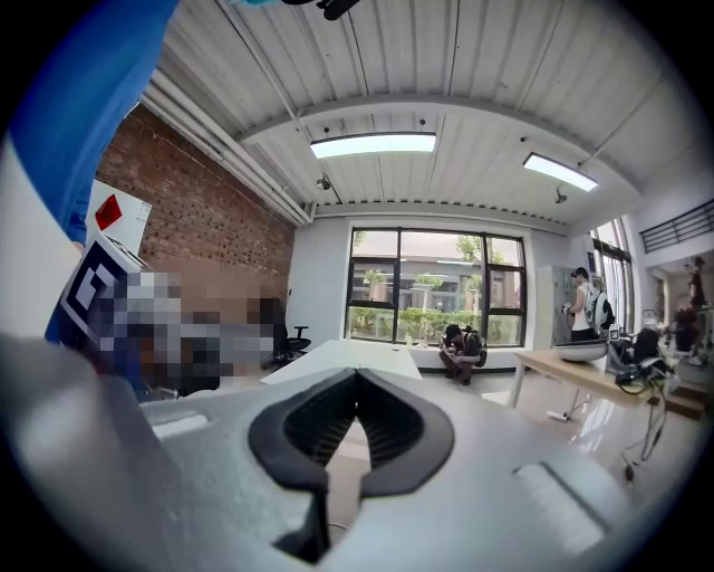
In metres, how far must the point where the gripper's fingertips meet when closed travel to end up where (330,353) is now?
0.947

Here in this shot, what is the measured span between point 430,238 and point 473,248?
2.931 feet

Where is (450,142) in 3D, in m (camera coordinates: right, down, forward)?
(1.029, -1.595, 1.416)

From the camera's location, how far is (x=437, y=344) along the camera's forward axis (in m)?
2.801

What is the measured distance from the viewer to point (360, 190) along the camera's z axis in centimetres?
259.0

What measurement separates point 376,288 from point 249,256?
218.8 centimetres

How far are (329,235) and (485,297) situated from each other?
3174 millimetres

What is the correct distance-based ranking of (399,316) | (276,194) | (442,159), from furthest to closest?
(399,316) > (276,194) > (442,159)

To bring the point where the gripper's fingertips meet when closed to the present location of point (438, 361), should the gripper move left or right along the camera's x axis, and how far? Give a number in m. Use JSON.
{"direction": "right", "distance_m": 1.322}

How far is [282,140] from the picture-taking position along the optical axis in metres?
1.543

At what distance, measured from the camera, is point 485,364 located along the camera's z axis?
2.288 metres

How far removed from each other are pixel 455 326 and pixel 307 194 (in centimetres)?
319.3

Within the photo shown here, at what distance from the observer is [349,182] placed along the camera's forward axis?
2.405 metres

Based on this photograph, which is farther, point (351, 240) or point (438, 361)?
point (351, 240)

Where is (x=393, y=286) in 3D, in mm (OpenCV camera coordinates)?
(634, 45, 3040)

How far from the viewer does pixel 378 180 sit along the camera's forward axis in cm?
229.4

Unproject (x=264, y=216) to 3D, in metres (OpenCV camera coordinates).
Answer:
(-1.482, -1.075, 2.350)

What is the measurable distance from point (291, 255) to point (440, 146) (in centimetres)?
300.0

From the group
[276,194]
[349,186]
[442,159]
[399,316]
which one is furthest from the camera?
[399,316]

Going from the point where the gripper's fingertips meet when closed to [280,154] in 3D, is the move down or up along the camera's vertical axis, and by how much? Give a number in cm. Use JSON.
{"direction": "up", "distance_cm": 176.2}

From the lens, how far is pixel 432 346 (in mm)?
2728

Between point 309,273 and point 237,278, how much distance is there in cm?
134.8

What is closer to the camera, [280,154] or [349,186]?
[280,154]

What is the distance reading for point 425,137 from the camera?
45.27 inches

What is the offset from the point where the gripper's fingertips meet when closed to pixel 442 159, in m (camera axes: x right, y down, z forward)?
(1.055, -1.620, 1.585)

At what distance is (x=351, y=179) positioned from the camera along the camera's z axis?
7.624 feet

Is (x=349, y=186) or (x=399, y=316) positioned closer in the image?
(x=349, y=186)
